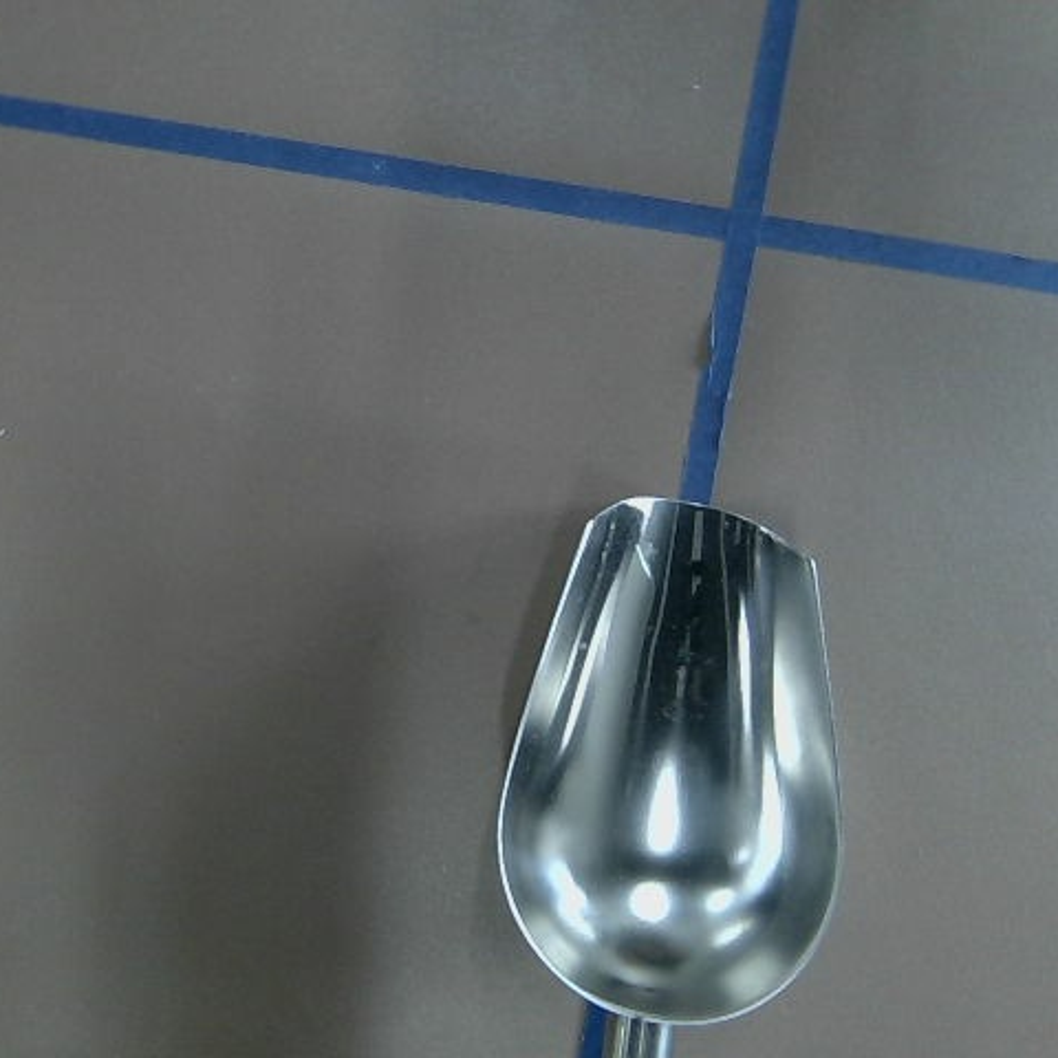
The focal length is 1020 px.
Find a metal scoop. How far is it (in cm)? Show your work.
Position in the image: (668, 821)
Edges: (508, 778), (836, 778)
Span in pixels = 836 - 508 = 328 px
True span ~ 9.7 cm
Depth = focal length * true span / span in pixels = 1020 * 9.7 / 328 = 30.2 cm
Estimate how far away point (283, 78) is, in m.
0.329
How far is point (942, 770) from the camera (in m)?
0.322
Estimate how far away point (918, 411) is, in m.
0.322
